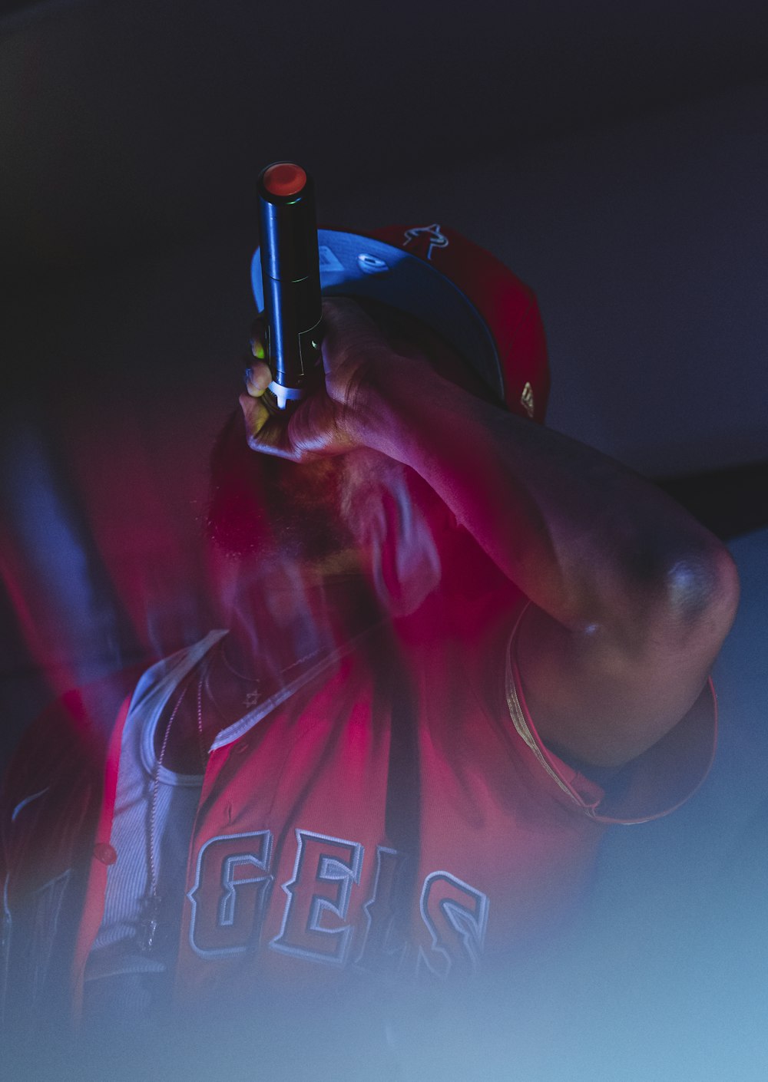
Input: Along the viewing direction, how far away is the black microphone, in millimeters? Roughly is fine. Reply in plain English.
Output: Looks like 598 millimetres.
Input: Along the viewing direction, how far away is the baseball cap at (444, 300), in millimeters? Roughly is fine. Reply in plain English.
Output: Looks like 766 millimetres.
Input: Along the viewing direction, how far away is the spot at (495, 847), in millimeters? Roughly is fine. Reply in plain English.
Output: Looks like 737 millimetres.
